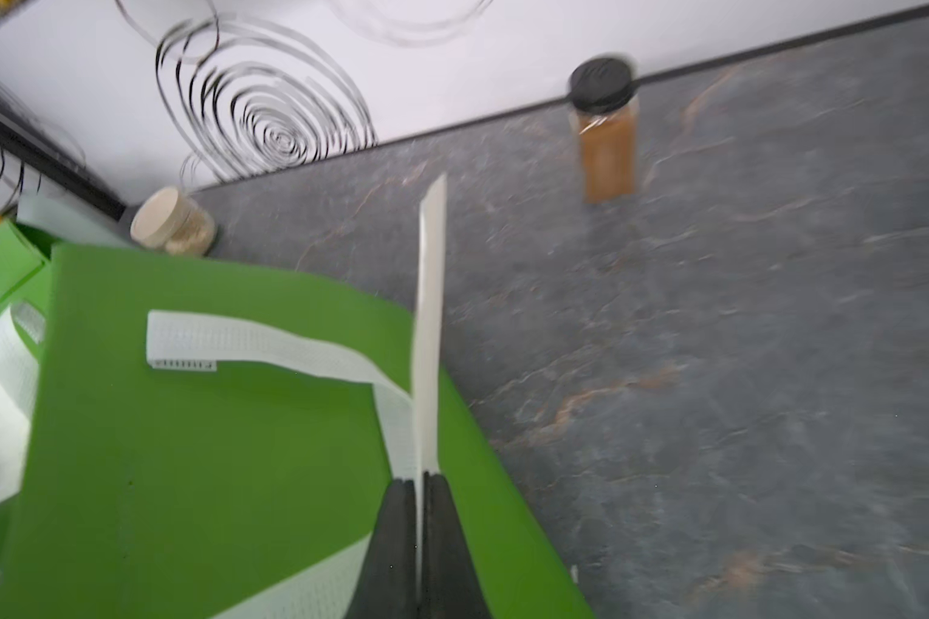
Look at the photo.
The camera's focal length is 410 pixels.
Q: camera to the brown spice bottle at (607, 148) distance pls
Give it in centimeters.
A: About 30.2cm.
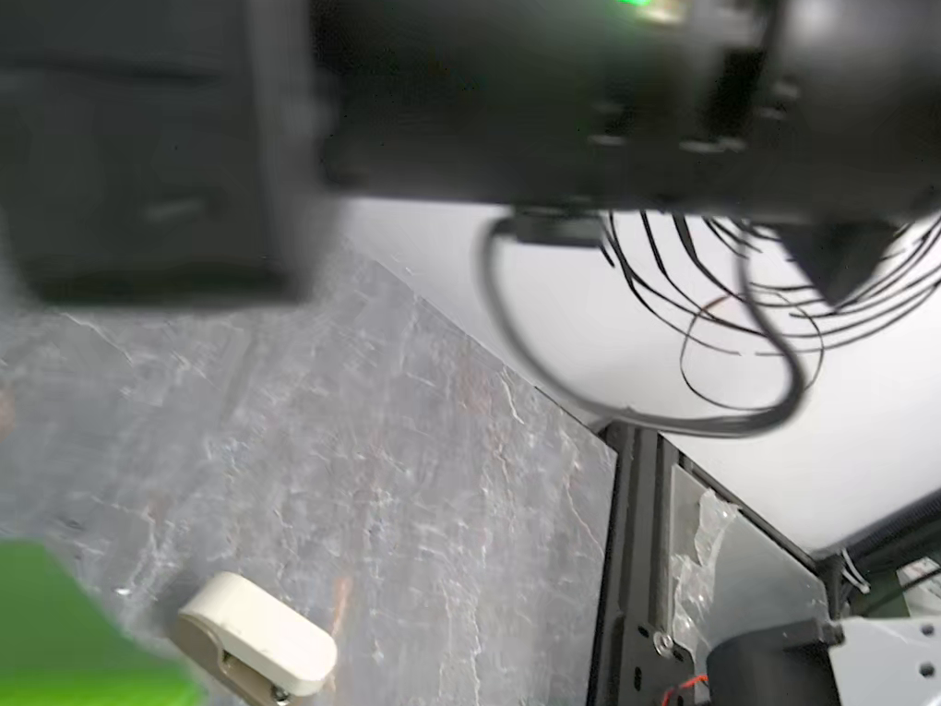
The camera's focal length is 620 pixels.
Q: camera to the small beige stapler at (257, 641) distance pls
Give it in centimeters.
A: About 25.5cm.
